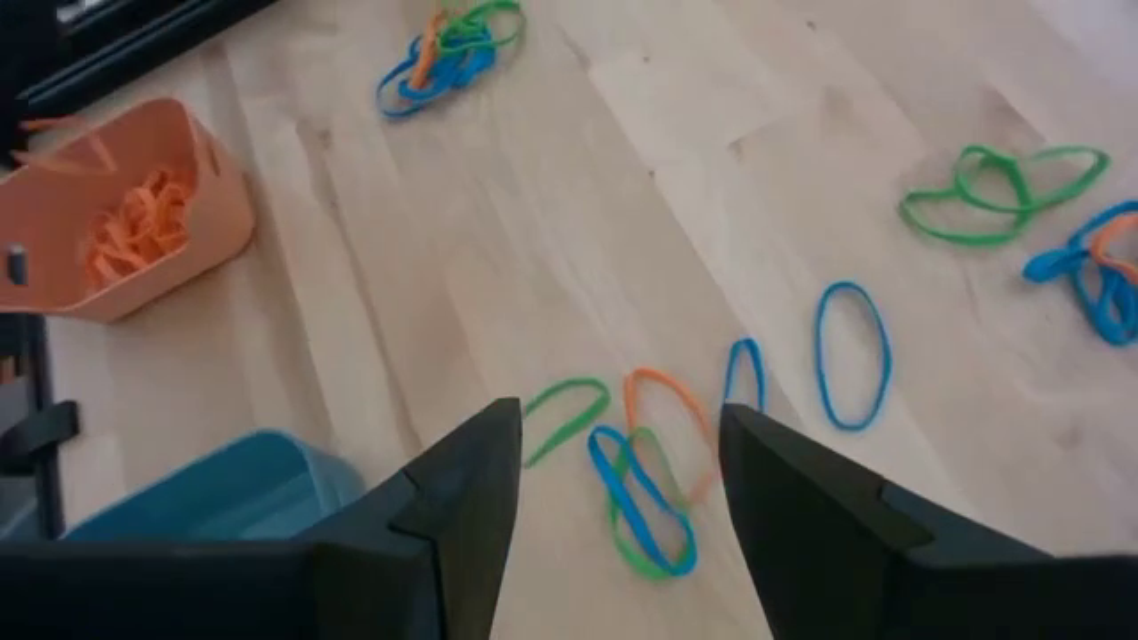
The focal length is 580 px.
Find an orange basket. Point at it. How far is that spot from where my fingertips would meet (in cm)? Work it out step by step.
Where the fingertips would meet: at (625, 421), depth ~ 10.9 cm
Orange basket: at (54, 201), depth ~ 38.6 cm
Ahead = object depth - fingertip depth = 38.6 - 10.9 = 27.7 cm
Right of the fingertips ~ -36.1 cm
Down from the fingertips ~ -10.1 cm
Total distance = sqrt(ahead**2 + right**2 + down**2) = sqrt(27.7**2 + (-36.1)**2 + (-10.1)**2) = 46.6 cm
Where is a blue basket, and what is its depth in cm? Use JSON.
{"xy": [267, 486], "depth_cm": 32.0}
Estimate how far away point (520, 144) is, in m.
0.370
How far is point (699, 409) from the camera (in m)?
0.296
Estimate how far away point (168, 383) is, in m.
0.370
